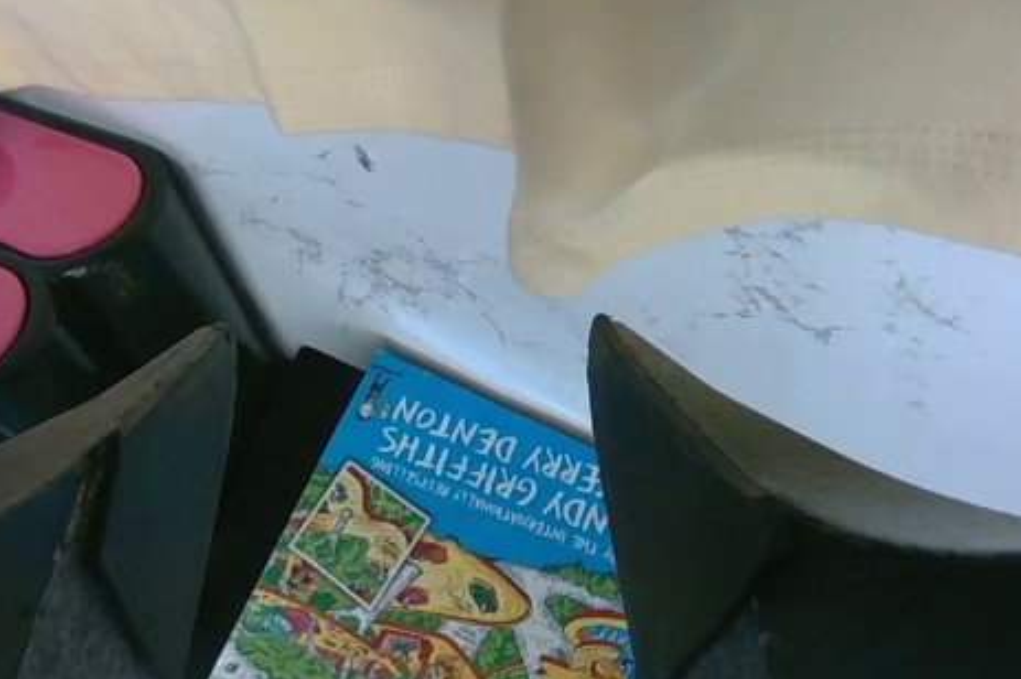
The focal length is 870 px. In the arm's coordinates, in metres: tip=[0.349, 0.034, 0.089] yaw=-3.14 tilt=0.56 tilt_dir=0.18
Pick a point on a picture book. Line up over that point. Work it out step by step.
Picture book: at (428, 600)
Going straight down, the gripper lands at: (592, 70)
Offset right in the picture ≈ 0.007 m (measured parallel to the ground, though from here the point appears left of the landing spot)
Offset up in the picture ≈ -0.191 m
Picture right, in the arm's axes = (cos(yaw), sin(yaw)) = (cos(-3.14), sin(-3.14)) = (-1.000, -0.002)
Picture up, in the arm's axes = (-sin(yaw), cos(yaw)) = (0.002, -1.000)
Move = offset right * picture right + offset up * picture up = 0.007 * (-1.000, -0.002) + (-0.191) * (0.002, -1.000) = (-0.007, 0.191) m
Goal = tip + move = (0.349, 0.034) + (-0.007, 0.191) = (0.342, 0.225) m
Distance to move = sqrt((-0.007)^2 + 0.191^2) = 0.191 m
Lined up already (within 0.02 m)? 0.191 >= 0.02, so no
